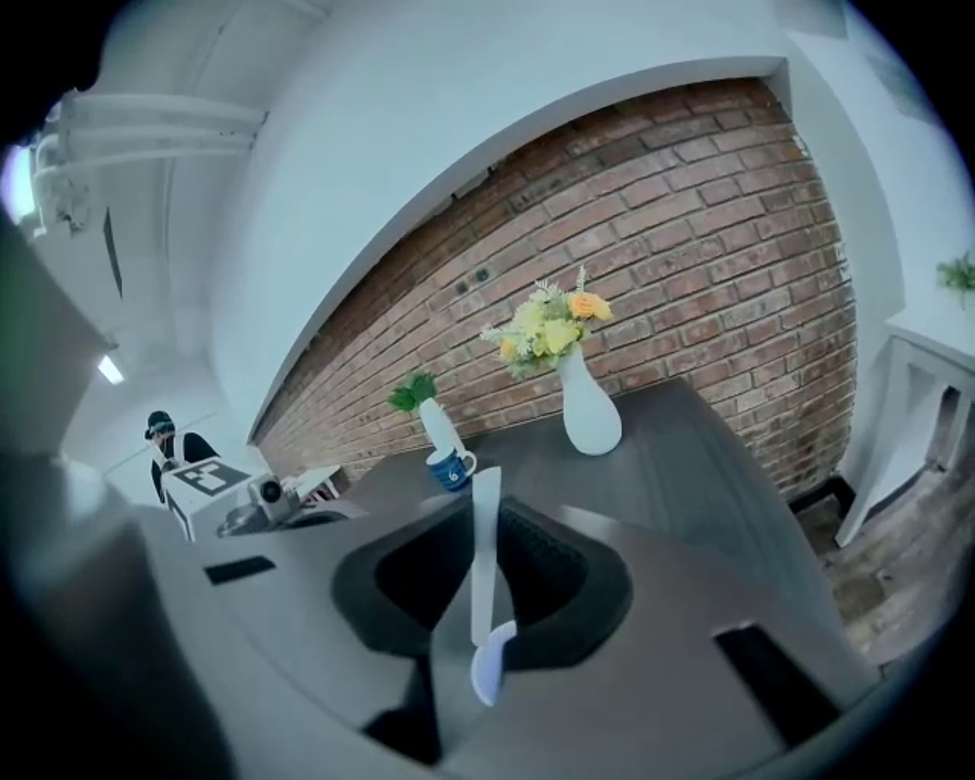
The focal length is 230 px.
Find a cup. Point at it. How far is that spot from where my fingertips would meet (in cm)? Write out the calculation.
Where the fingertips would meet: at (473, 493), depth ≈ 10.7 cm
Cup: at (445, 463), depth ≈ 49.8 cm
Forward = object depth − fingertip depth = 49.8 − 10.7 = 39.1 cm
Right of the fingertips ≈ -8.8 cm
Down from the fingertips ≈ 12.5 cm
Straight-line distance = √(forward² + right² + down²) = √(39.1² + (-8.8)² + 12.5²) = 42.0 cm
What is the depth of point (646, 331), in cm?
48.9
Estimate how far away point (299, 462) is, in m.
1.808
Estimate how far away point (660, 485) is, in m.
0.268
